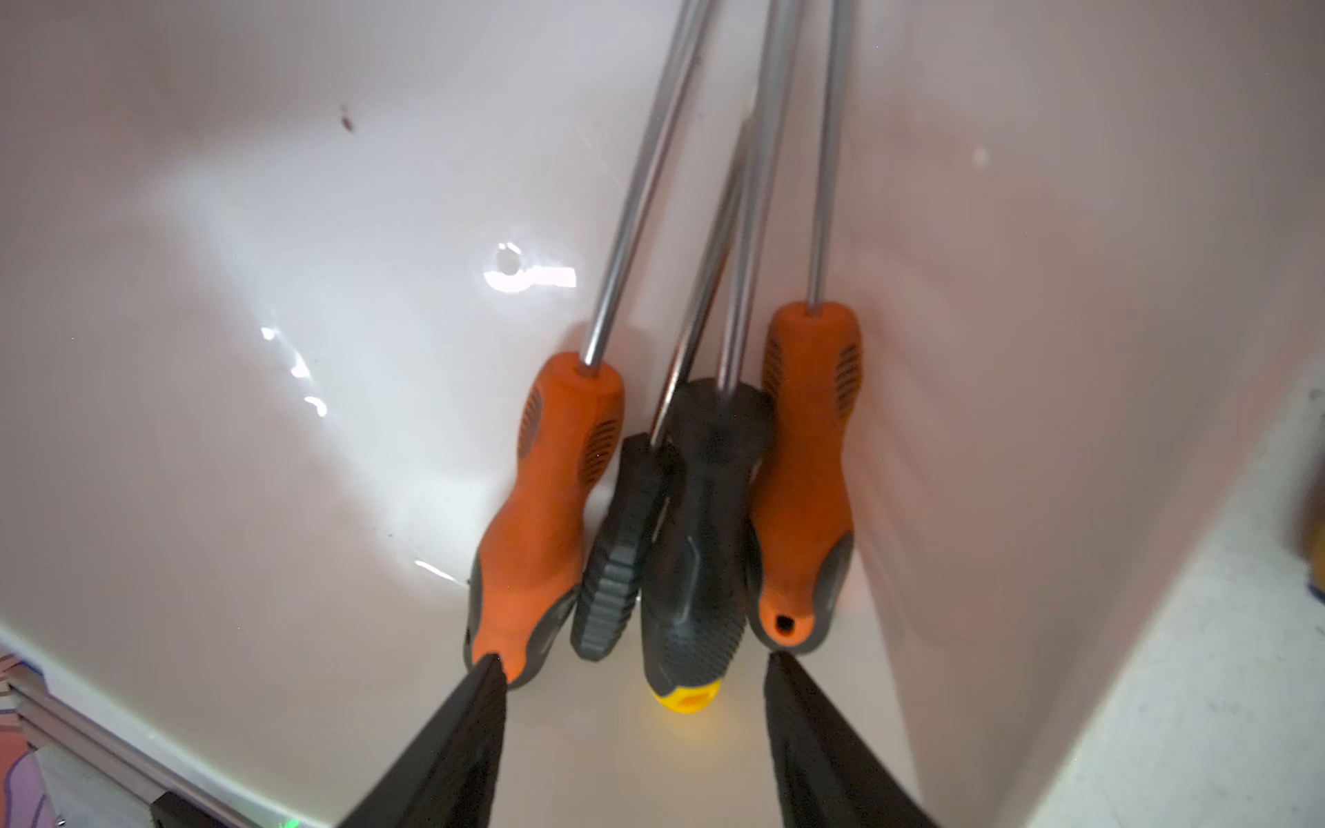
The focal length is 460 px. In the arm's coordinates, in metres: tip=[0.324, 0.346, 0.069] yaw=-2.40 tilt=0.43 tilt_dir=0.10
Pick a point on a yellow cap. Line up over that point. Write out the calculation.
Yellow cap: at (689, 699)
Where the gripper would land: (675, 624)
Offset right in the picture: about 0.003 m
Offset up in the picture: about -0.023 m
Picture right, in the arm's axes = (cos(yaw), sin(yaw)) = (cos(-2.40), sin(-2.40)) = (-0.737, -0.675)
Picture up, in the arm's axes = (-sin(yaw), cos(yaw)) = (0.675, -0.737)
Move = offset right * picture right + offset up * picture up = 0.003 * (-0.737, -0.675) + (-0.023) * (0.675, -0.737) = (-0.018, 0.015) m
New position = tip + move = (0.324, 0.346) + (-0.018, 0.015) = (0.306, 0.361) m
Distance to move = sqrt((-0.018)^2 + 0.015^2) = 0.023 m
Lined up to begin with (within 0.02 m)? 0.023 >= 0.02, so no
